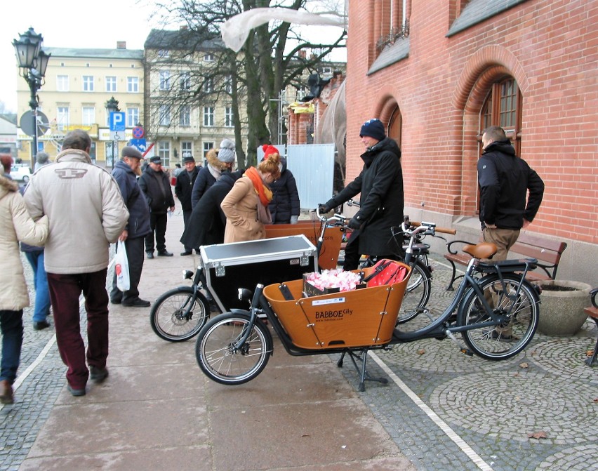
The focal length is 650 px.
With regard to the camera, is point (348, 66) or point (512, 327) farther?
point (348, 66)

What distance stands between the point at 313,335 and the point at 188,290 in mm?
1799

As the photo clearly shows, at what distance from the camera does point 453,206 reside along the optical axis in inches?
422

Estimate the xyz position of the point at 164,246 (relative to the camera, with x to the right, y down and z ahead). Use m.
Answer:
(-2.40, 0.19, 11.53)

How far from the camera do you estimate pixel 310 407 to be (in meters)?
4.50

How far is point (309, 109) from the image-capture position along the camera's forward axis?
23859 mm

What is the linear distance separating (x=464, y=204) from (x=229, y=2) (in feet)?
59.9

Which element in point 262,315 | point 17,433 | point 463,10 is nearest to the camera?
point 17,433

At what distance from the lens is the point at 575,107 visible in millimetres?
7379

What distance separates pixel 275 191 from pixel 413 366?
4346 millimetres

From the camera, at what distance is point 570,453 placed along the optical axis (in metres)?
3.70

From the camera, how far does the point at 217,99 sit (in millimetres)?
29984

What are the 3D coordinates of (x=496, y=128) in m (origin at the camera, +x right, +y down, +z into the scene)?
(1.80, -0.97, 5.87)

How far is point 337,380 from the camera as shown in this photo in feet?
16.5

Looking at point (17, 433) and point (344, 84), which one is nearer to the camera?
point (17, 433)

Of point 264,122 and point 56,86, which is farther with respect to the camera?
point 56,86

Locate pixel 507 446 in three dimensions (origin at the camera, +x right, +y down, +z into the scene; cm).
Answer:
(123, 125, 381)

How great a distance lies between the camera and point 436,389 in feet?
15.7

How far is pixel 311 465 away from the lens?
365 centimetres

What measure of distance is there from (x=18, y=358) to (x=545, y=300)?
4.42 meters

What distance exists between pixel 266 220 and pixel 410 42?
23.3 ft

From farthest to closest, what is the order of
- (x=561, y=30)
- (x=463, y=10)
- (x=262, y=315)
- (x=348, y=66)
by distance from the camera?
(x=348, y=66) → (x=463, y=10) → (x=561, y=30) → (x=262, y=315)

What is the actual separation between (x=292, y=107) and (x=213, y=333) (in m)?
20.9
